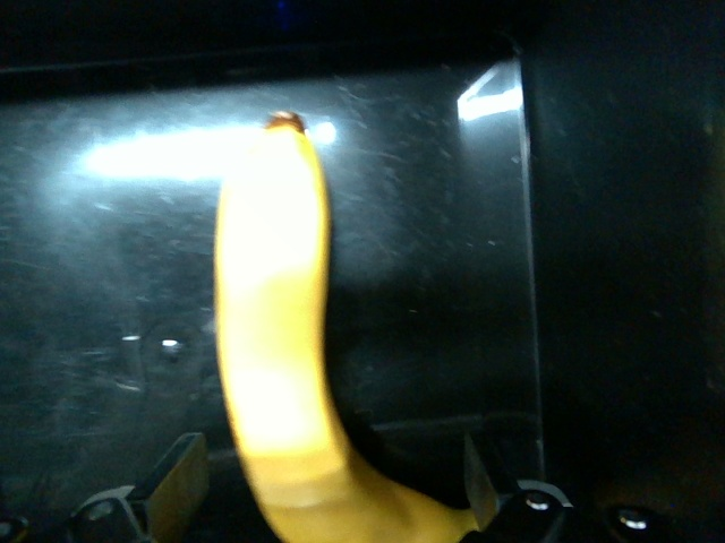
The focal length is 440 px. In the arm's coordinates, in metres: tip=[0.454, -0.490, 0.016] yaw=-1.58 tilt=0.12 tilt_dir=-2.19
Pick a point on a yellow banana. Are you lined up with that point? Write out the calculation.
Yellow banana: at (318, 494)
Going straight down, the gripper lands at: (338, 442)
Offset right in the image ≈ -0.007 m
Offset up in the image ≈ -0.009 m
Image right, in the arm's axes = (cos(yaw), sin(yaw)) = (cos(-1.58), sin(-1.58)) = (-0.009, -1.000)
Image up, in the arm's axes = (-sin(yaw), cos(yaw)) = (1.000, -0.009)
Move = offset right * image right + offset up * image up = -0.007 * (-0.009, -1.000) + (-0.009) * (1.000, -0.009) = (-0.009, 0.007) m
Target = tip + move = (0.454, -0.490) + (-0.009, 0.007) = (0.445, -0.483) m
Length of the move = sqrt((-0.009)^2 + 0.007^2) = 0.011 m
Lined up (within 0.02 m)? 0.011 < 0.02, so yes
